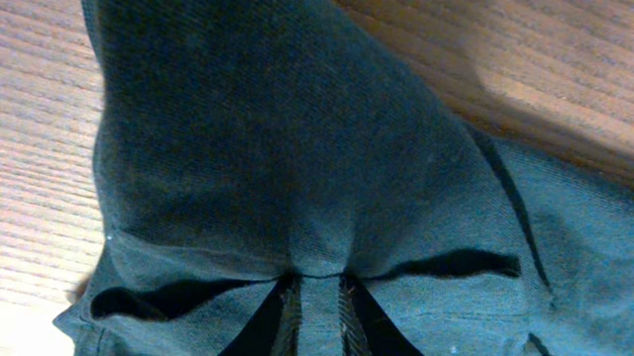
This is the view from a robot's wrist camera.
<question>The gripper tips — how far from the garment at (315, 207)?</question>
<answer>1.1 inches</answer>
